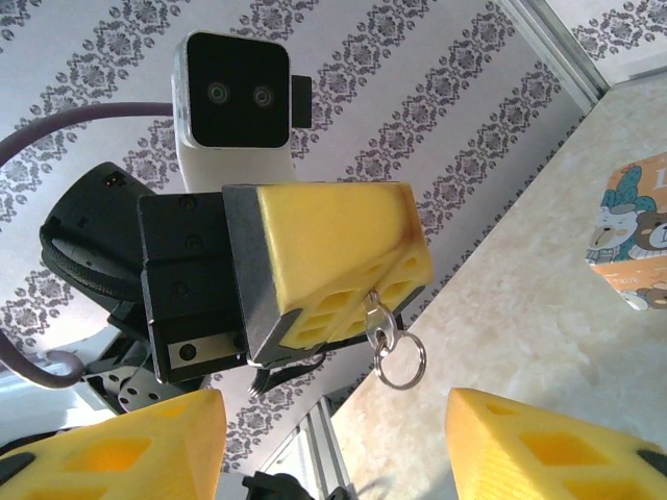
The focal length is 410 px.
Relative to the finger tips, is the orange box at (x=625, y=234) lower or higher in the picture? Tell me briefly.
The orange box at (x=625, y=234) is higher in the picture.
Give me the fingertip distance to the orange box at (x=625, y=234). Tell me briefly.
Roughly 0.366 m.
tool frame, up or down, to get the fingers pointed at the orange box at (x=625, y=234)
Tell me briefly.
You'd move down.
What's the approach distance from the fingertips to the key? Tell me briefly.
It's 0.033 m.
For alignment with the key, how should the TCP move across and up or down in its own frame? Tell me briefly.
I'd say 0.012 m right and 0.005 m up.
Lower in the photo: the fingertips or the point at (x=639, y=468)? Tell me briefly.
The point at (x=639, y=468) is lower in the photo.
